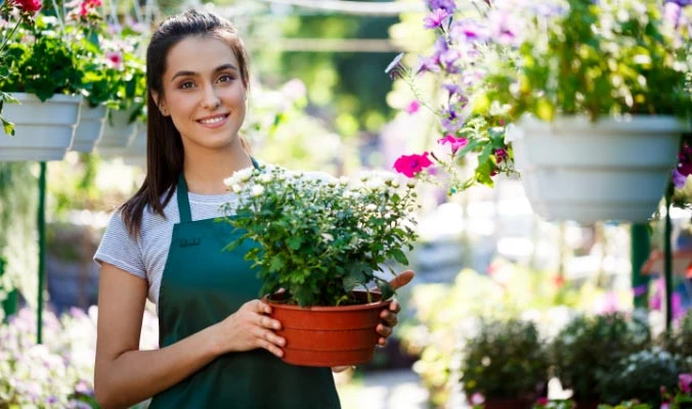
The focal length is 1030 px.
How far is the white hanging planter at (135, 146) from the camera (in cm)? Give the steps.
Opposite edges: (141, 124), (139, 166)
True size ≈ 13.1 cm
Size in pixels = √((141 − 139)² + (166 − 124)²) = 42 px
Depth = focal length × true size / size in pixels = 1030 × 13.1 / 42 = 321.3 cm
